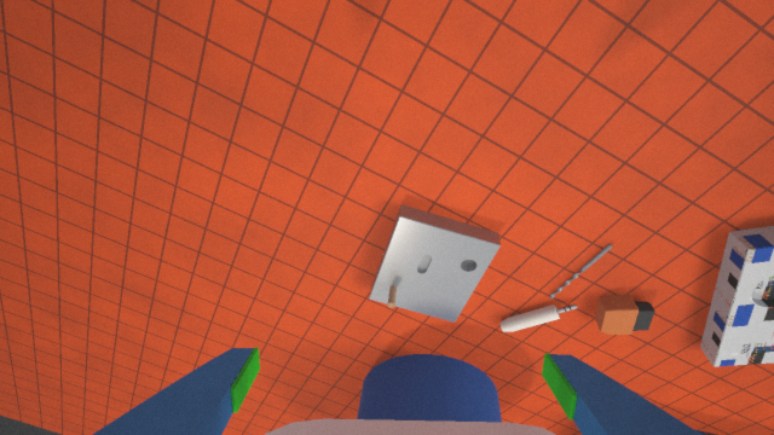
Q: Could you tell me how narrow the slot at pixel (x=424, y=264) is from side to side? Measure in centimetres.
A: approximately 0.6 cm
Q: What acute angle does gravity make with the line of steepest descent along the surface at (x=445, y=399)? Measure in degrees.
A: approximately 0 deg
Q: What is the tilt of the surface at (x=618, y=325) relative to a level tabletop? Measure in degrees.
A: approximately 1 deg
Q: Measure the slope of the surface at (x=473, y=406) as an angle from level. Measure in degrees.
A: approximately 90 deg
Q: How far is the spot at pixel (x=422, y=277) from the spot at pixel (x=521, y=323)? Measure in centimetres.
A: approximately 8.6 cm
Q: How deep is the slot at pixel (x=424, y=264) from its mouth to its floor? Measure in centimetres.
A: approximately 0.3 cm
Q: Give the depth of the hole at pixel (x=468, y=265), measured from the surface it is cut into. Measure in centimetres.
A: approximately 0.5 cm
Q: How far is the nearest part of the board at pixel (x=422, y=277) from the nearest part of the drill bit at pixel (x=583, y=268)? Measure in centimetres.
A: approximately 5.7 cm
